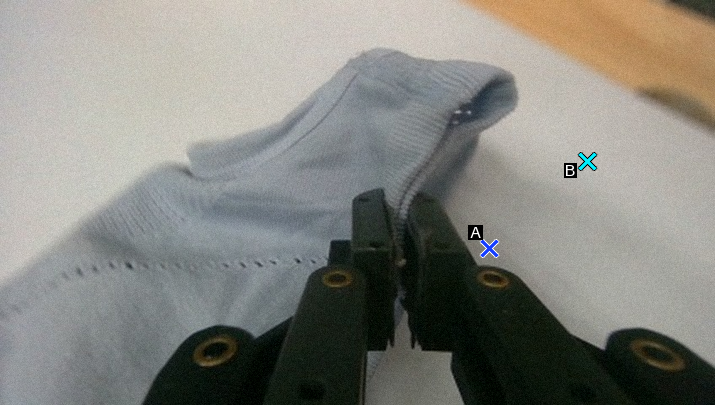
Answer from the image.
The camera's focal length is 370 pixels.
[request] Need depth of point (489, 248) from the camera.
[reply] Approx. 15.2 cm.
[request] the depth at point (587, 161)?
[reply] Approx. 16.6 cm.
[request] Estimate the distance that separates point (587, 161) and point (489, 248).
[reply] Approx. 6.5 cm.
